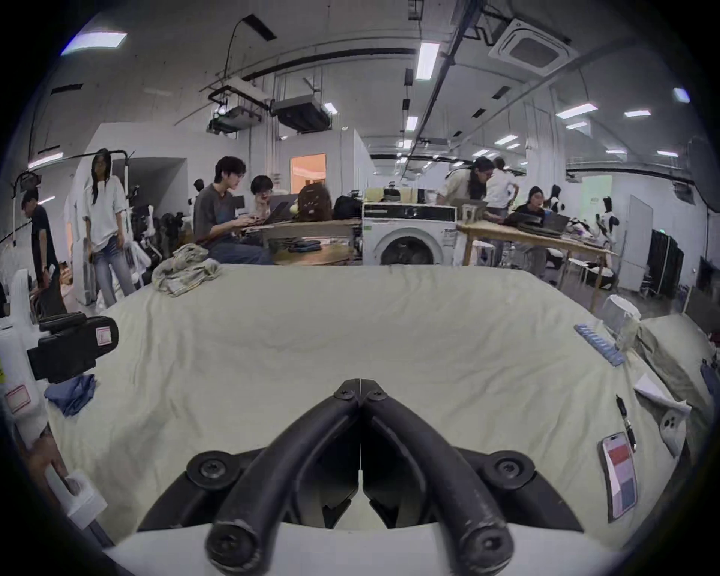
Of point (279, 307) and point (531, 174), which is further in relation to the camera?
point (531, 174)

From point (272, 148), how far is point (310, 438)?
22.502 feet

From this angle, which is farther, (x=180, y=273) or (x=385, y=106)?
(x=385, y=106)

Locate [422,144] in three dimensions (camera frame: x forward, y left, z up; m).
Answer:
(6.323, -2.238, 5.158)

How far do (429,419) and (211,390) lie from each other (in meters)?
0.35

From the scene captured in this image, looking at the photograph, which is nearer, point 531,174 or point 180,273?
point 180,273

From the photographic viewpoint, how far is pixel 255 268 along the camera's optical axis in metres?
0.97

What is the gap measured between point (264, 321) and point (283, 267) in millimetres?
514

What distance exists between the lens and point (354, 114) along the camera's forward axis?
5.58 m

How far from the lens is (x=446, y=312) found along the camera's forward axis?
53.6 cm

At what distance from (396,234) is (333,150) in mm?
5435

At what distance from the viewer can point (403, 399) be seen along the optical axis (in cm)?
29.2

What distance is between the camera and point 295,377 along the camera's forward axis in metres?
0.33

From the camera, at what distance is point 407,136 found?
6.13 meters

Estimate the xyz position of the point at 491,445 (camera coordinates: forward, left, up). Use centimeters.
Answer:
(19.8, -17.7, -21.1)

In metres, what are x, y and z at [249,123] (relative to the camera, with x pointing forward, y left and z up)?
(4.085, 2.980, 4.430)

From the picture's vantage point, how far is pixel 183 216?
2930 mm

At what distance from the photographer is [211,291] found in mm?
674

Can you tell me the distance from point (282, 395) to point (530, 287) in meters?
0.93

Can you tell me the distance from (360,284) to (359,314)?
21.3cm

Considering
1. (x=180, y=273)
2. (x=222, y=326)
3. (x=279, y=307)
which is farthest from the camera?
(x=180, y=273)

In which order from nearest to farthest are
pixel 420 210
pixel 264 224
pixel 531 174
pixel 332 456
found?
pixel 332 456
pixel 420 210
pixel 264 224
pixel 531 174

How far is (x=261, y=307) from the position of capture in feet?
1.88
